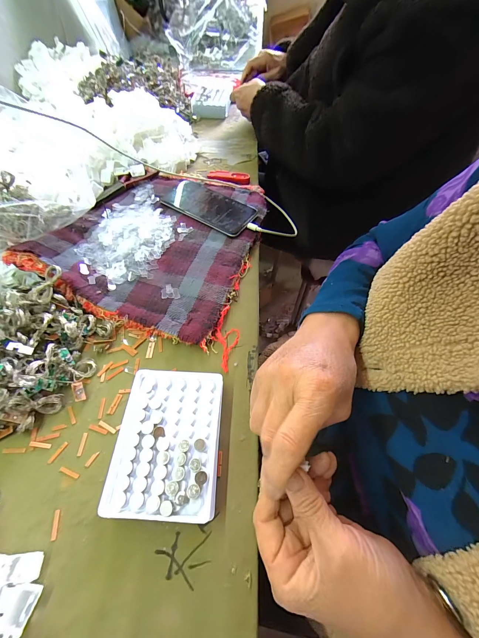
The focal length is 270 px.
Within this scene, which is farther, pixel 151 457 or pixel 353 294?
pixel 353 294

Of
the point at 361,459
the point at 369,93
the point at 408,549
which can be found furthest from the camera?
the point at 369,93

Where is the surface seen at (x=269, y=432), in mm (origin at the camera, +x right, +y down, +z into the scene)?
(21, 79, 185)

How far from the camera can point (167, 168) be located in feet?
1.776

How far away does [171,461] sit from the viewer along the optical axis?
0.814 feet

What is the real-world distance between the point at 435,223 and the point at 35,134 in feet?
2.441

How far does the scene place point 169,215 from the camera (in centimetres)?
44.8

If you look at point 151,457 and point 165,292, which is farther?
point 165,292

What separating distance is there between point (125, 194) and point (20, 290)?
24.7 cm

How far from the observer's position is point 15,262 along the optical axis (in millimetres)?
338

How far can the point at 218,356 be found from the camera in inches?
12.83

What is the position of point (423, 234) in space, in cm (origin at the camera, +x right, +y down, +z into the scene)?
(14.2, -6.5, 20.6)

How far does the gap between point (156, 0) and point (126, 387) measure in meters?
1.569

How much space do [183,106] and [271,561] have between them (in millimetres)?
918

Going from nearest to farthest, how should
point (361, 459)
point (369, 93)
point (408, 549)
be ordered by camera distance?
1. point (408, 549)
2. point (361, 459)
3. point (369, 93)

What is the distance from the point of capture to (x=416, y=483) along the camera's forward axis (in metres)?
0.211

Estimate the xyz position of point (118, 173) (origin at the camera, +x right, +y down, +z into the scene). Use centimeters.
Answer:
(-23.5, -28.2, 51.7)

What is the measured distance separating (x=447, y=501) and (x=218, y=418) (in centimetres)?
19.3

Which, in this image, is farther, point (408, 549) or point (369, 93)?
point (369, 93)

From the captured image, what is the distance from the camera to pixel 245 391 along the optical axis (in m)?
0.302

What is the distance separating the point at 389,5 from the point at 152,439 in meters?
0.681

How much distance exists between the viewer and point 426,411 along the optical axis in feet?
0.708

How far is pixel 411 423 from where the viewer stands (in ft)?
0.733
